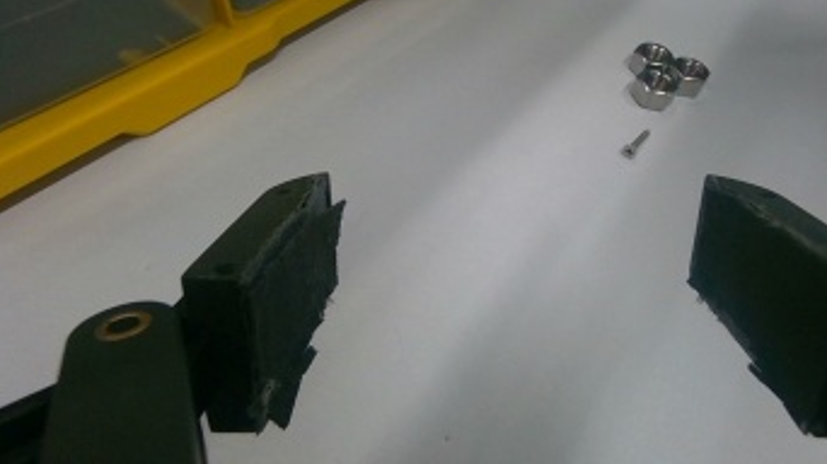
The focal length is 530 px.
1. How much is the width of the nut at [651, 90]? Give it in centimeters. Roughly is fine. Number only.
2
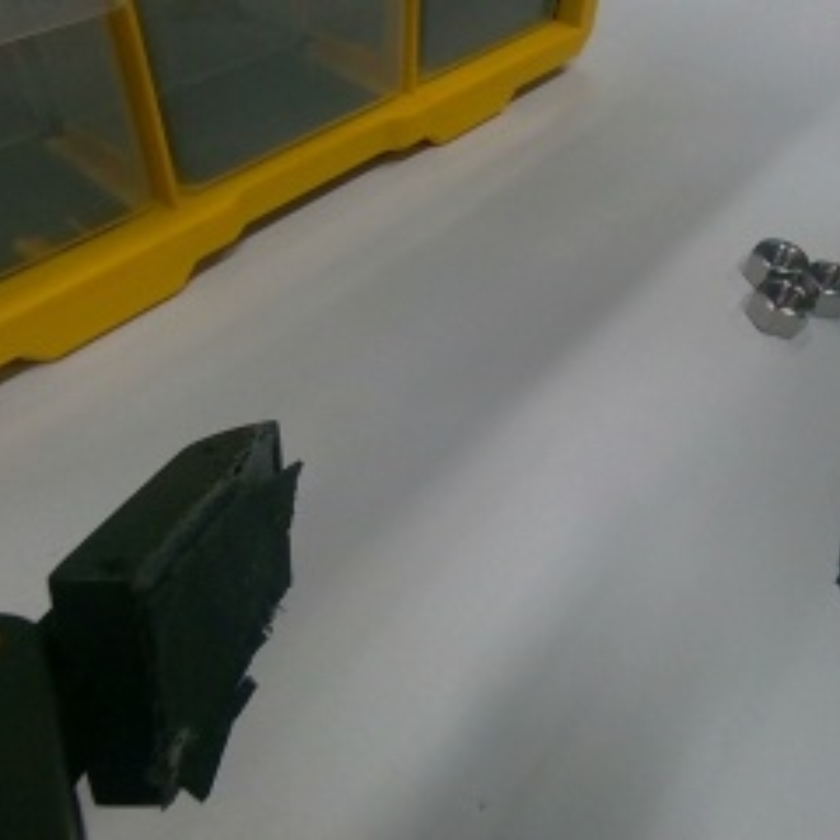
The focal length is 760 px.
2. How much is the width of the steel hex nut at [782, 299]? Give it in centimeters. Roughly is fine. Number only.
2
